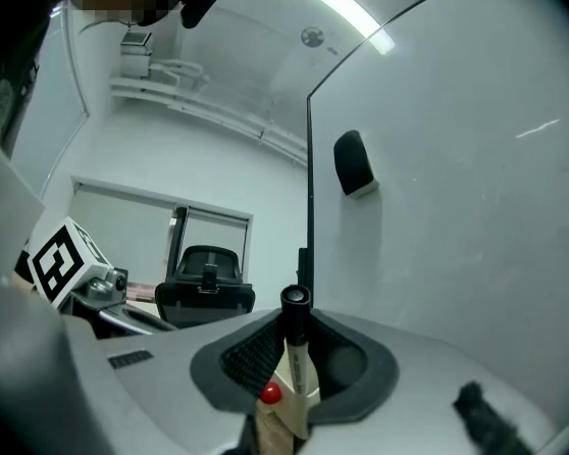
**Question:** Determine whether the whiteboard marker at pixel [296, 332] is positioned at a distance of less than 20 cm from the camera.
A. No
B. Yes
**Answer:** B. Yes

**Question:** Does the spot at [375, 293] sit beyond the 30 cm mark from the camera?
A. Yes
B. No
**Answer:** B. No

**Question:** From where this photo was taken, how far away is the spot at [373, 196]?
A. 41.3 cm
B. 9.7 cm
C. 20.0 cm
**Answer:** C. 20.0 cm

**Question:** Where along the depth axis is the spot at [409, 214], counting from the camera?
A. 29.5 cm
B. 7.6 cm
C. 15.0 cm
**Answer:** C. 15.0 cm

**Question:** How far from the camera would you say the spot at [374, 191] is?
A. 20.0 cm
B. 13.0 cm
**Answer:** A. 20.0 cm

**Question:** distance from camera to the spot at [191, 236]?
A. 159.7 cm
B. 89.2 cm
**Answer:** A. 159.7 cm

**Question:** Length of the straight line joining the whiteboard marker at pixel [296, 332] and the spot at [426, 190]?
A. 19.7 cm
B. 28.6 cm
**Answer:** A. 19.7 cm

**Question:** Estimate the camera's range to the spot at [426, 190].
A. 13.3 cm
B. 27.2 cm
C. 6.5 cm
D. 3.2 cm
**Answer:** A. 13.3 cm

